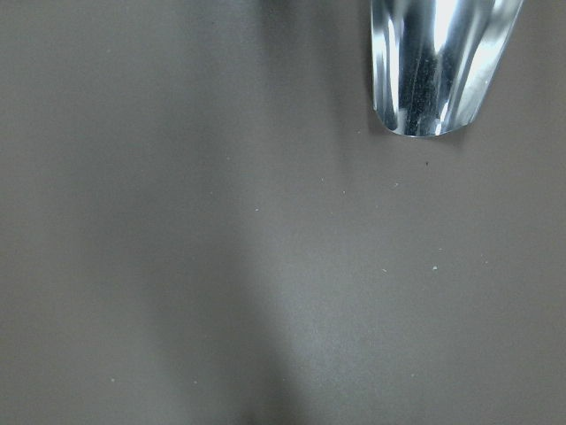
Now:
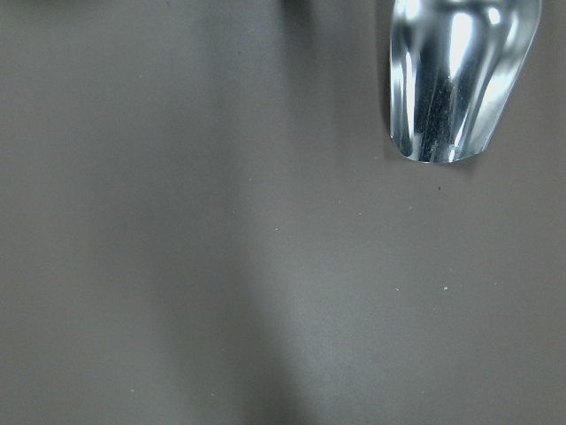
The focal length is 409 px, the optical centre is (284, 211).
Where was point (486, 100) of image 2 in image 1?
[474, 68]
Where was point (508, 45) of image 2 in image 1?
[496, 8]
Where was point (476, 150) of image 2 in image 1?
[464, 122]
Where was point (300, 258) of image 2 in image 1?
[283, 239]
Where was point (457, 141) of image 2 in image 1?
[444, 114]
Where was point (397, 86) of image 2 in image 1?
[380, 55]
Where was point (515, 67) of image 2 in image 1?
[504, 32]
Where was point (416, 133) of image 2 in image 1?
[400, 107]
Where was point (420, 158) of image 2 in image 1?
[406, 132]
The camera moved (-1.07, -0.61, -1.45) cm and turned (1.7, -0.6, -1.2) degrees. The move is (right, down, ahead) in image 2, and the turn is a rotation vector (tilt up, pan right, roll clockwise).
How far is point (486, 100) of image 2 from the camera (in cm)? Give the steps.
Same point in image 1: (474, 68)
Lens distortion: small
Corrected for the turn = (474, 68) rotated by (-1.7, 0.6, 1.2) degrees = (480, 85)
Parallax in y = 85 − 100 = -15 px
Pixels from centre = 85 − 211 = -126 px
Depth = (focal length × move down − pixels from centre × move ahead) ÷ parallax = (409 × (-0.61) − (-126) × (-1.45)) ÷ (-15) = (-249.49 − 182.7) ÷ (-15) = -432.19 ÷ (-15) = 28.8 cm
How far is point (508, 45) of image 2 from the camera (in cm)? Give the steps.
Same point in image 1: (496, 8)
Lens distortion: small
Corrected for the turn = (496, 8) rotated by (-1.7, 0.6, 1.2) degrees = (503, 26)
Parallax in y = 26 − 45 = -19 px
Pixels from centre = 26 − 211 = -185 px
Depth = (focal length × move down − pixels from centre × move ahead) ÷ parallax = (409 × (-0.61) − (-185) × (-1.45)) ÷ (-19) = (-249.49 − 268.25) ÷ (-19) = -517.74 ÷ (-19) = 27.2 cm
